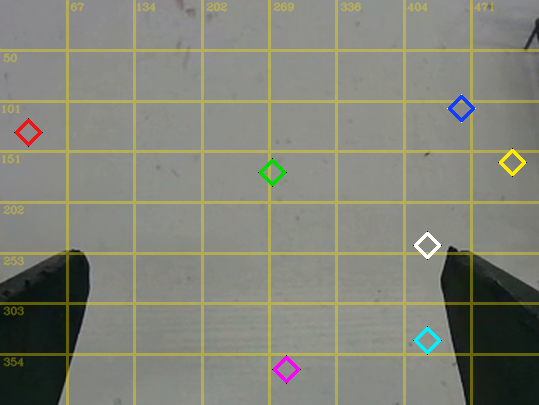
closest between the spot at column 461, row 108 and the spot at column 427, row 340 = spot at column 427, row 340
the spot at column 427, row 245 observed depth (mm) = 433
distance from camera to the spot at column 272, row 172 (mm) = 433
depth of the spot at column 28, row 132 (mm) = 413
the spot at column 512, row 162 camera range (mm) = 471
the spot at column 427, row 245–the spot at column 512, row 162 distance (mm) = 107
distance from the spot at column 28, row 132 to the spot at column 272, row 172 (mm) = 167
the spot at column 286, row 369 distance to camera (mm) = 388
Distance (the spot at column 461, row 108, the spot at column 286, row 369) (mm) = 248
